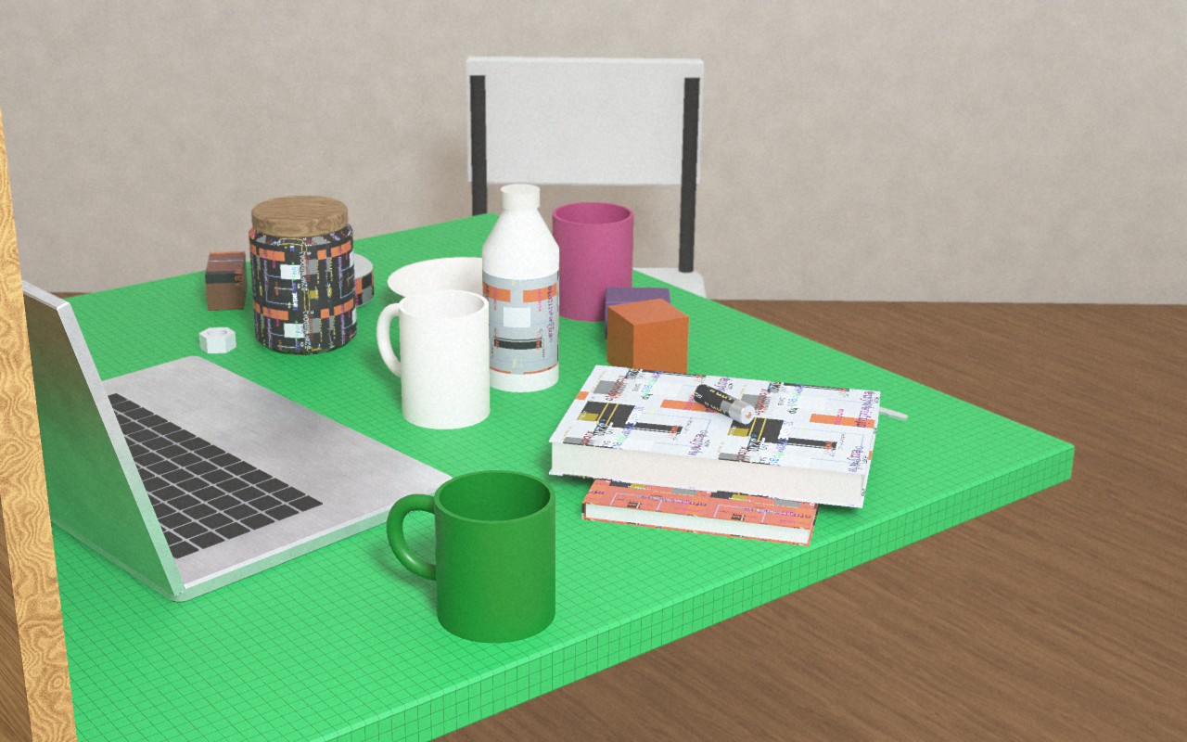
- Please verify whether the lens is less than 2m from the spot at pixel (1133,326).
- No
- Please verify whether the lens is less than 0.89m from the nut near (217,340).
- No
- Please verify whether the lens is less than 2m from the bottle near (521,294).
- Yes
- Please verify whether the lens is less than 3m from the spot at pixel (86,335).
- Yes
- Please verify whether the lens is less than 1.7m from the mug near (440,357).
- Yes
- Please verify whether the lens is less than 2.7m from the box near (226,280).
- Yes
- Estimate the distance from the camera to the spot at pixel (142,520).
- 0.98m
